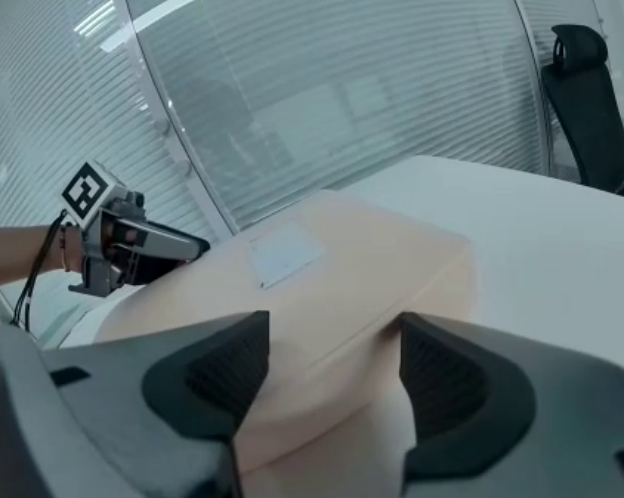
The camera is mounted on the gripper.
So how far away from us is point <397, 151> in this picture? (in cm) No need to be exact.
=> Around 48cm.
What depth would a depth sensor at the camera report for point <262, 182>? (in cm) No need to be exact.
=> Around 47cm.
is the camera less than 6cm away from point <524, 300>
=> no
Which sits closer to the camera, point <506, 293> or point <479, 84>, in this frame?
=> Going with point <506, 293>.
What's the depth to point <170, 163>? (in cm) No need to be exact.
=> Its depth is about 42cm.
